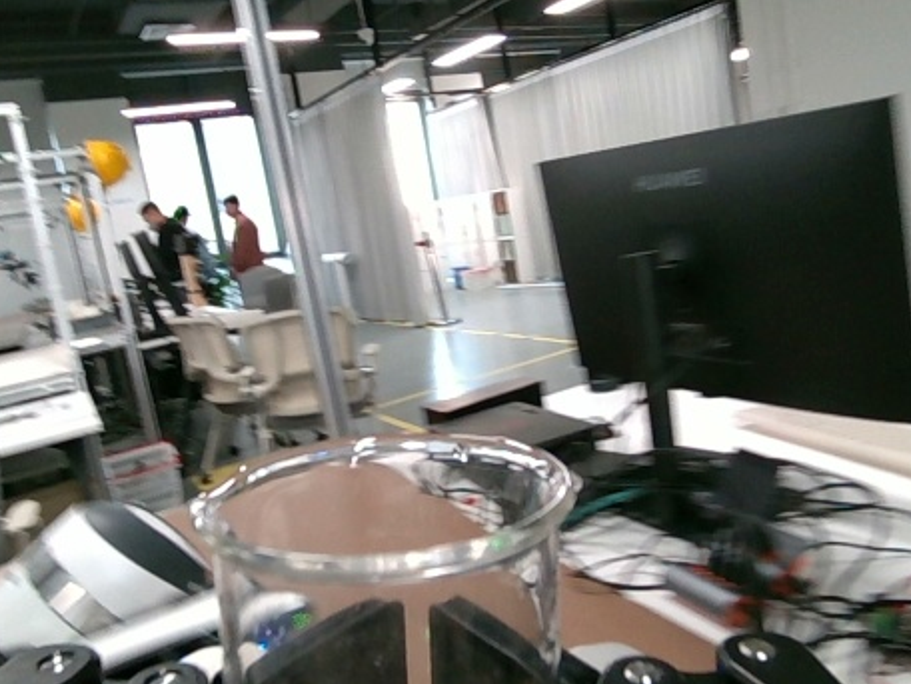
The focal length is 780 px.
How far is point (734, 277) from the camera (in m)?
0.870
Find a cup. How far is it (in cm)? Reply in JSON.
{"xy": [400, 677], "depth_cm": 9.2}
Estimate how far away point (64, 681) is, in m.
0.097
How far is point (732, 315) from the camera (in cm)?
88.8
